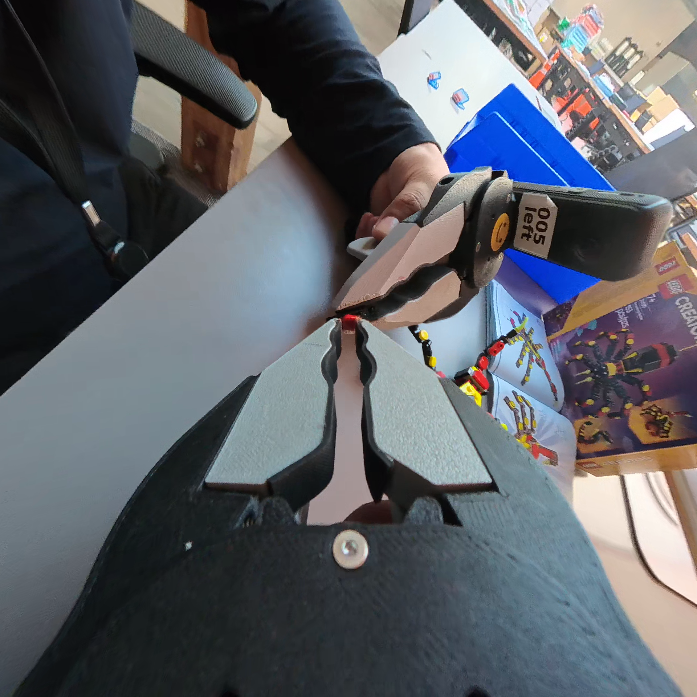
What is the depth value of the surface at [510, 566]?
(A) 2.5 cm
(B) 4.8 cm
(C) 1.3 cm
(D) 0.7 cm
(B) 4.8 cm
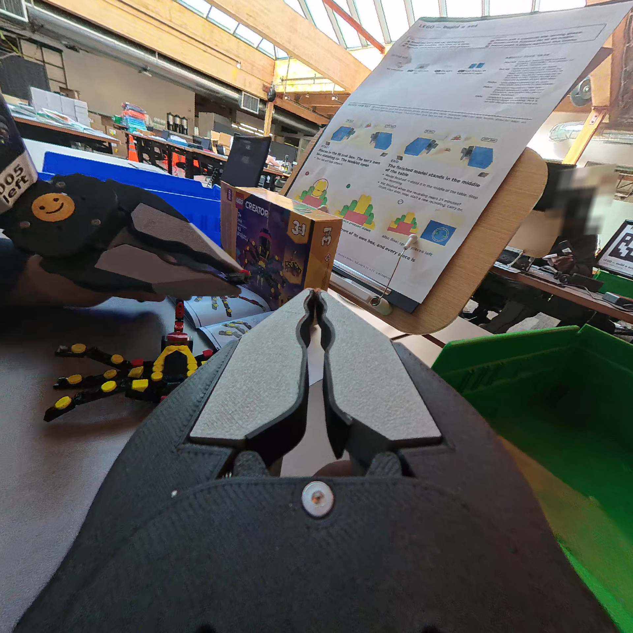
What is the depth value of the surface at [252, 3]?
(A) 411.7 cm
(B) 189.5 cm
(A) 411.7 cm
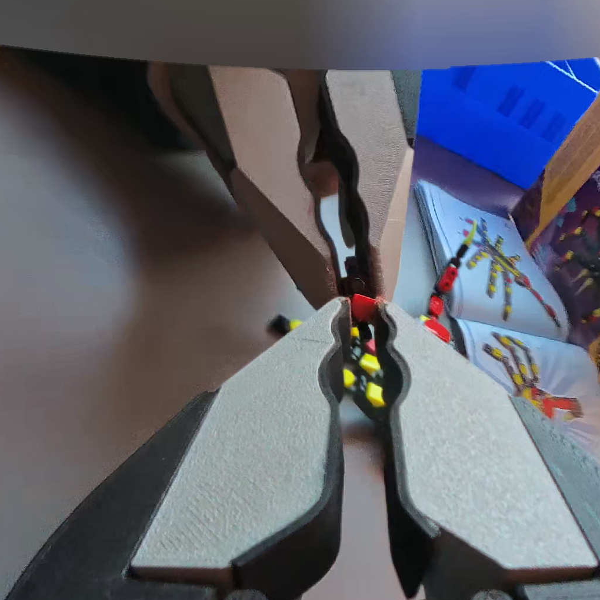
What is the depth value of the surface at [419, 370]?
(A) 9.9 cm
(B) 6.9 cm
(A) 9.9 cm
